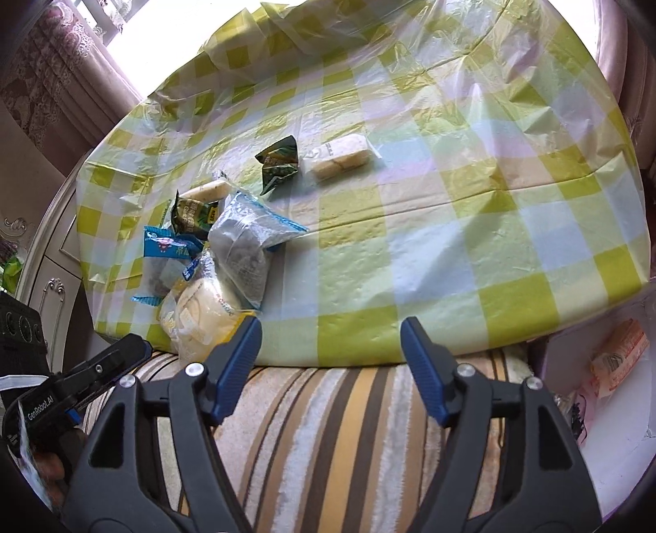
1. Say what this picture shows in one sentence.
A black gripper with blue fingertips faces a surface covered in checked plastic, where several small wrapped packages are lying.
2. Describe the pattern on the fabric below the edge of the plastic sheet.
It has stripes in brown, tan, white and golden yellow.
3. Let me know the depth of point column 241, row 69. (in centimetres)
44.7 cm
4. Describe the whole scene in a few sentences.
A checked plastic sheet covers a surface that holds a small cluster of packaged items, with two more lying nearby. In front is a striped fabric surface, with a black gripper with blue-tipped fingers reaching in from the bottom. Curtains and a bright window are behind, pale furniture is on the left, and an open box holding a few things is on the right.
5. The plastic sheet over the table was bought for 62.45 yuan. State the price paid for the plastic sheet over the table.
The plastic sheet cost 62.45 yuan.
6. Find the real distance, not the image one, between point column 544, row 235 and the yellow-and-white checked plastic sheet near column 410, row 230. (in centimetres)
11.0 cm
